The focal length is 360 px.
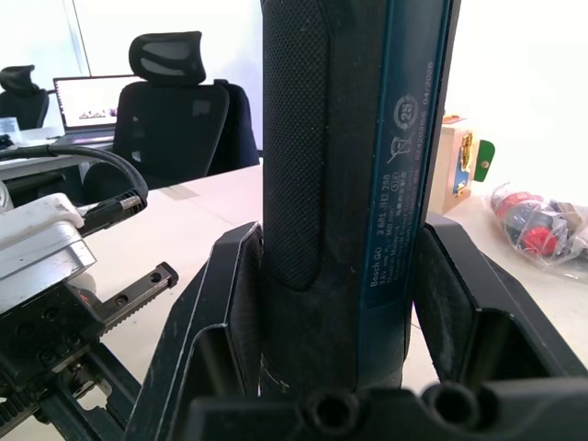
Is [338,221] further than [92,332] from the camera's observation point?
No

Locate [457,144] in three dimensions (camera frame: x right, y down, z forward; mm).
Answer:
(223, -99, 485)

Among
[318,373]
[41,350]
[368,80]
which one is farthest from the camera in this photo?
[41,350]

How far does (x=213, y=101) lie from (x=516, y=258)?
0.83 meters

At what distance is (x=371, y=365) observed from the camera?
0.08m

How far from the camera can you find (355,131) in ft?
0.21

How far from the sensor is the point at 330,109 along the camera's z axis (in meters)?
0.07

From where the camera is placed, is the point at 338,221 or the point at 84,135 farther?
the point at 84,135

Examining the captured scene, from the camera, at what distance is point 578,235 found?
370mm

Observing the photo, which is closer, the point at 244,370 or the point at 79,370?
the point at 244,370

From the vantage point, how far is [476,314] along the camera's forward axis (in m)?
0.06

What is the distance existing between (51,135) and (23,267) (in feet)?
4.42

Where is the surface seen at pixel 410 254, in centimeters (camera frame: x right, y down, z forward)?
(2.5, 0.8, 7.8)

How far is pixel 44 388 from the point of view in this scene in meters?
0.14

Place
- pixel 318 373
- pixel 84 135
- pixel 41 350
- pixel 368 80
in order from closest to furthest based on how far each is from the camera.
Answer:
pixel 368 80 → pixel 318 373 → pixel 41 350 → pixel 84 135

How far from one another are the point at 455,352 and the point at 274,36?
0.07 metres

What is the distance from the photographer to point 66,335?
0.449 feet

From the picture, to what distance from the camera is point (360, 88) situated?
6.3 centimetres

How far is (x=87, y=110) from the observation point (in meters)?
1.18

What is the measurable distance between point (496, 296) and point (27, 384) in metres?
0.16

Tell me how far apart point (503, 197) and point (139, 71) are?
3.267 ft

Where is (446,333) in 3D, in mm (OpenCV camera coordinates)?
(29, 22, 68)

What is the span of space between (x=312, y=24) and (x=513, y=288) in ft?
0.19
